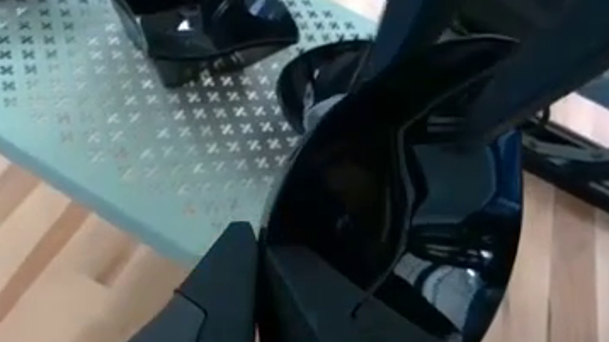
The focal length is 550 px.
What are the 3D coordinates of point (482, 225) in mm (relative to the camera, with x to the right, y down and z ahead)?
(43, 14, 147)

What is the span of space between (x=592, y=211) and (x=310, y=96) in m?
0.441

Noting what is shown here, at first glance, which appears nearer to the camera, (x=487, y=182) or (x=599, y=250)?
(x=487, y=182)

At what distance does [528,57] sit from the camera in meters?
0.122

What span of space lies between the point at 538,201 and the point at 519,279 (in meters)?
0.109

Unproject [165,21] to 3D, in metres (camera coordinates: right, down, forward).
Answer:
(-0.076, -0.082, 0.291)

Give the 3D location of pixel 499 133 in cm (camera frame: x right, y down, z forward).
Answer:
(4.4, -0.9, 13.5)

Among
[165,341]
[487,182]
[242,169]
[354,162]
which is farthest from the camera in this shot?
[242,169]

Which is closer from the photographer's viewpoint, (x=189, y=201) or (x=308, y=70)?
(x=189, y=201)

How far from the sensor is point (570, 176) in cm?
60.2

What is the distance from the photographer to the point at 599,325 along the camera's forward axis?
51.4 cm

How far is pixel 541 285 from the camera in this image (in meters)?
0.518

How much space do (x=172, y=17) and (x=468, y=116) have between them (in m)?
0.210

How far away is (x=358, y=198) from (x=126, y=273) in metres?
0.289

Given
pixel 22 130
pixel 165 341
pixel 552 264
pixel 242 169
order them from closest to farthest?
pixel 165 341, pixel 22 130, pixel 242 169, pixel 552 264

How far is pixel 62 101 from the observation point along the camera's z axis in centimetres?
25.3

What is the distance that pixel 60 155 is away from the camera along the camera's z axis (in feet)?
0.767

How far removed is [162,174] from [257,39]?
0.290 feet

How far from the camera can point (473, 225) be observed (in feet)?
0.480

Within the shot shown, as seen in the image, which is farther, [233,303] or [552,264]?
[552,264]

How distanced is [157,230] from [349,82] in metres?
0.130

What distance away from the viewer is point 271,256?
0.089 meters

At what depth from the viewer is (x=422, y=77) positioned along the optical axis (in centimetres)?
12.7
